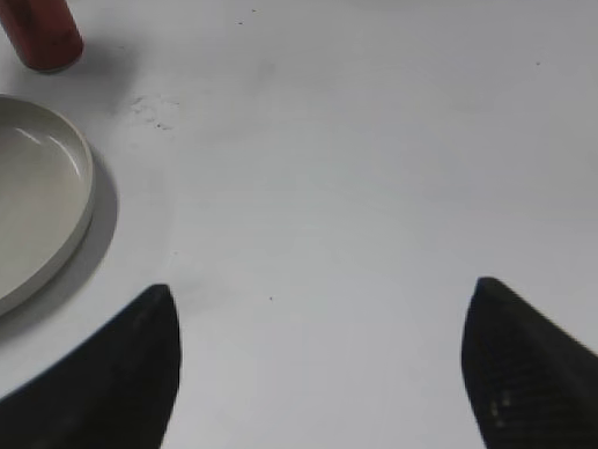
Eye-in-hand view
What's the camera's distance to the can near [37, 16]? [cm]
Roughly 50.8 cm.
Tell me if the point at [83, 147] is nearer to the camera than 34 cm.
No.
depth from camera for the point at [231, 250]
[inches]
Close to 16.2 in.
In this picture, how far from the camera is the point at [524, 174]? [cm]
Estimated at 42.8 cm.
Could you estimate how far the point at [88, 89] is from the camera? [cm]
I'd estimate 53.0 cm.
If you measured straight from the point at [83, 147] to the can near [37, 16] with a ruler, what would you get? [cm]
15.2 cm or so.
